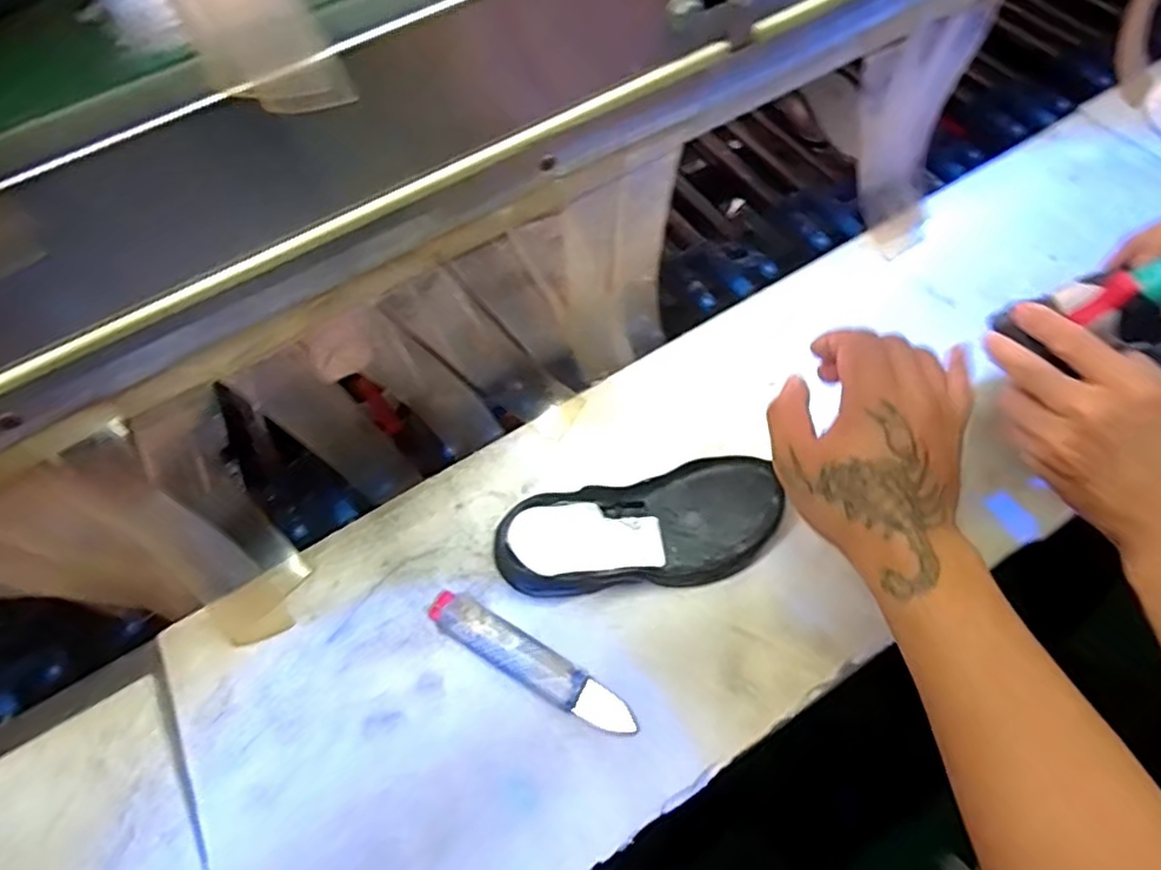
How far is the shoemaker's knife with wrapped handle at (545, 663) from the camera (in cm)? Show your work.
Endpoints: (433, 601), (638, 731)
True span: about 16.5 cm
Span in pixels = sqrt((638 - 433)^2 + (731 - 601)^2) = 243 px
Focal length: about 700 px
Distance = focal length * true span / span in pixels = 700 * 16.5 / 243 = 47.5 cm
